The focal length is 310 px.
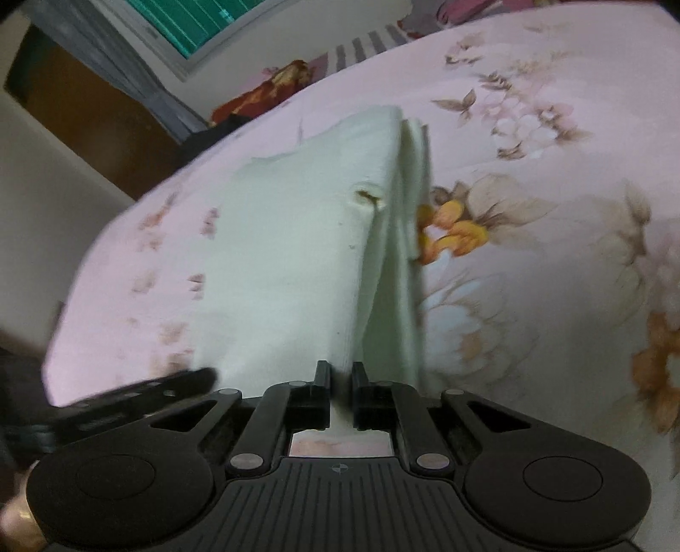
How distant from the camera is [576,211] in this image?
0.157 meters

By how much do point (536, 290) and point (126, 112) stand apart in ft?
8.287

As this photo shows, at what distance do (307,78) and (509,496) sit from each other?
61.16 inches

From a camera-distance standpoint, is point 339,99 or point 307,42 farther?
point 307,42

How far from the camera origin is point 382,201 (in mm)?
177

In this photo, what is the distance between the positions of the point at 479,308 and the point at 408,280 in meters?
0.047

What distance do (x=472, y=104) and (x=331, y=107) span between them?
0.197 metres

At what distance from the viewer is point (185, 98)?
5.374 feet

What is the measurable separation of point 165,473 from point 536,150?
10.97 inches

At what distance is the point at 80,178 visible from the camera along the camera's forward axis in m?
1.977

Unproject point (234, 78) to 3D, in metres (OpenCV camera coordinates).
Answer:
(-0.637, -1.336, 1.572)

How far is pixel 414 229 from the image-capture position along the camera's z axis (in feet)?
0.702

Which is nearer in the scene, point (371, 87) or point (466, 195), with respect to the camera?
point (466, 195)

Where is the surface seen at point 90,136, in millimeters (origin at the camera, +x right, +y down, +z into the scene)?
(-1955, -1241, 1715)

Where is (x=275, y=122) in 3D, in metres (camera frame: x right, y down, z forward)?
(-0.096, -0.265, 0.438)

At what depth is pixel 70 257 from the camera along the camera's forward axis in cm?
188.8

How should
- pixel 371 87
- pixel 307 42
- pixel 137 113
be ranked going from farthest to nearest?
pixel 137 113
pixel 307 42
pixel 371 87

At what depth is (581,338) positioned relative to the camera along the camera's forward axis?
0.425 ft

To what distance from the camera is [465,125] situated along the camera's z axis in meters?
0.244

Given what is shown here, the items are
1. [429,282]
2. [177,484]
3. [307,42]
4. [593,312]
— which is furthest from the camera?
[307,42]

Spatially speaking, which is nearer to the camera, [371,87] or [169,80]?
[371,87]

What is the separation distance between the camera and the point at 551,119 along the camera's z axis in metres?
0.194

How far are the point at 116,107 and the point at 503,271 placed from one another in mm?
2541
